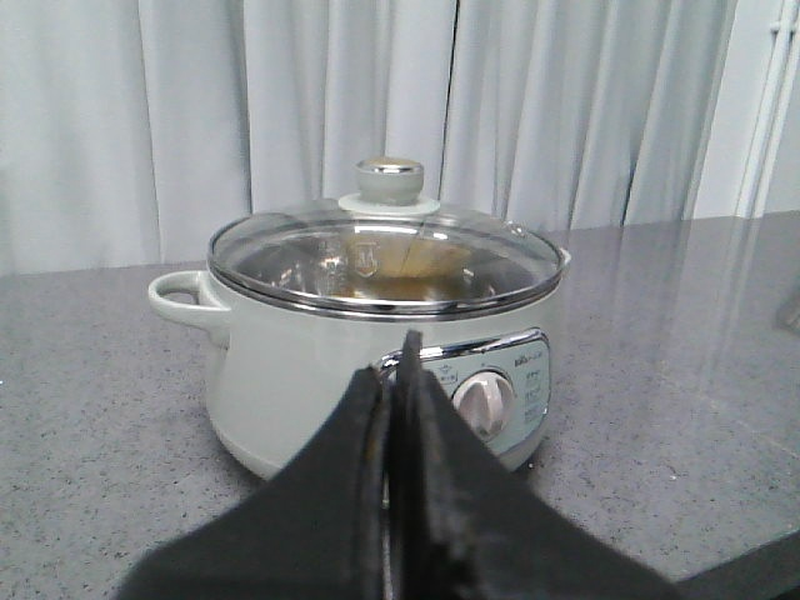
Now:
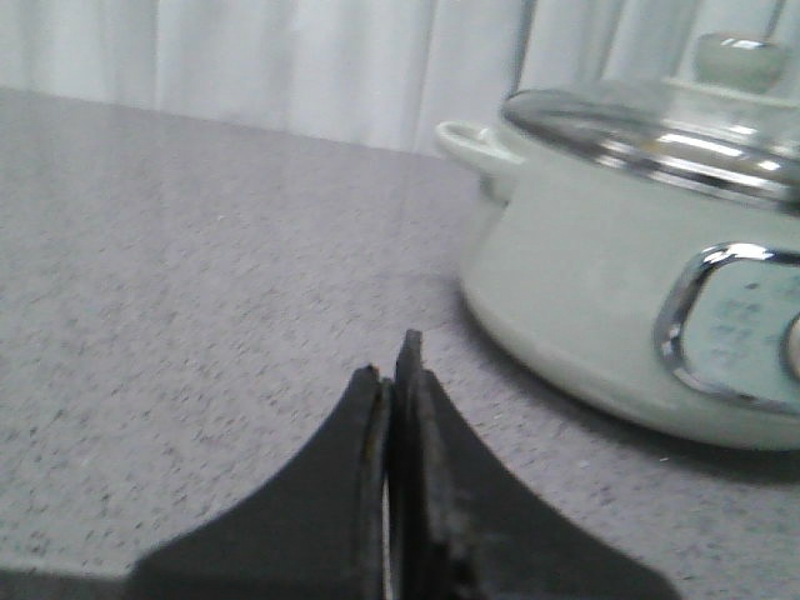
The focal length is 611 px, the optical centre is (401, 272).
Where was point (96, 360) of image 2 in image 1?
out of view
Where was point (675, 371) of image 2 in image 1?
hidden
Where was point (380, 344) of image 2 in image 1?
[140, 509]
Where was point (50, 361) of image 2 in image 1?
out of view
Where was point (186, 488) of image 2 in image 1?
out of view
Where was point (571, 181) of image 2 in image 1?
[273, 325]
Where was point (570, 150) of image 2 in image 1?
[266, 298]
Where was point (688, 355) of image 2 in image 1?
hidden
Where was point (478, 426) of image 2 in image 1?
hidden
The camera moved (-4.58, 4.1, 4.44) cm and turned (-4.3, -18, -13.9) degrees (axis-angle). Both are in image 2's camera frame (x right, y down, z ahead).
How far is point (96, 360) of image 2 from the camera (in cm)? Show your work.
In image 1: out of view, so can't triangulate
Depth ≈ 30.1 cm
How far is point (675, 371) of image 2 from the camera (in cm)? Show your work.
In image 1: hidden, so can't triangulate
Depth ≈ 27.3 cm
